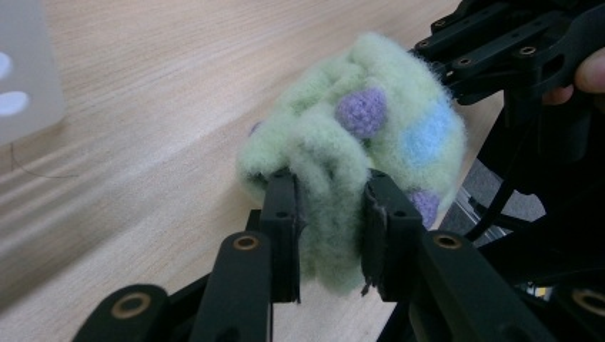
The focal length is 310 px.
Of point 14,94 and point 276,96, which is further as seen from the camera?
point 276,96

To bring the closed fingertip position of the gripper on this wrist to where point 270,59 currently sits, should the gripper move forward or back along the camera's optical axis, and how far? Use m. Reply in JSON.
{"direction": "forward", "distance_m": 0.049}

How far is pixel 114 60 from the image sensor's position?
0.404 feet

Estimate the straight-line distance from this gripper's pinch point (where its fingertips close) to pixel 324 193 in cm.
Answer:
2.7

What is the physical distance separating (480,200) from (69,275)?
1.345 m

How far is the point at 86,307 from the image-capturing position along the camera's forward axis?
8.9 cm

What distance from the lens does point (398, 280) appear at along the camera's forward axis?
6.9 centimetres

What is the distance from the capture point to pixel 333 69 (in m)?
0.106

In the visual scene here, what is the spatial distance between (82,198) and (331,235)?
81mm

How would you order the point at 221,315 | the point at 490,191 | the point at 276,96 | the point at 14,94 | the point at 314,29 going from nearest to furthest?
the point at 221,315
the point at 14,94
the point at 276,96
the point at 314,29
the point at 490,191

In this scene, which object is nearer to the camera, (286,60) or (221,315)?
(221,315)

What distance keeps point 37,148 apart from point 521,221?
1.260m

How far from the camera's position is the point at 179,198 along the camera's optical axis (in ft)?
0.372

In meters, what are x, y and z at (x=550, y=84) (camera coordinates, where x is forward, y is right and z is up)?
(0.137, 0.110, 0.039)

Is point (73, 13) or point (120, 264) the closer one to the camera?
point (120, 264)

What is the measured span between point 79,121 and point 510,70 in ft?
0.571

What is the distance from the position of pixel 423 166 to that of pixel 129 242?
0.097m

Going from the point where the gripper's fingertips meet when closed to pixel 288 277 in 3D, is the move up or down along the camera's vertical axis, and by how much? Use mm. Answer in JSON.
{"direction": "down", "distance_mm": 17}

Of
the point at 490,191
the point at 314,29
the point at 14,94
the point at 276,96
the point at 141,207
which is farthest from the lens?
the point at 490,191

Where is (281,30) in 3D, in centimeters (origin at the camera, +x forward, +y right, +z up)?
(17.6, -1.2, 8.0)

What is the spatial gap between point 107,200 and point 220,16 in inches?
4.24

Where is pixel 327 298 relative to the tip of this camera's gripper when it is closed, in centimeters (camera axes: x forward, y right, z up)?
(1.1, 0.0, -4.4)

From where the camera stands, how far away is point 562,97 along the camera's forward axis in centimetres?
15.8

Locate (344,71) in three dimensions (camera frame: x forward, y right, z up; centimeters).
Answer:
(10.1, 1.4, 3.2)

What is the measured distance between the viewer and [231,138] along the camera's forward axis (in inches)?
5.24

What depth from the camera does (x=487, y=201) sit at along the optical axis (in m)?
1.216

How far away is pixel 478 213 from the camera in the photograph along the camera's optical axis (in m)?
1.129
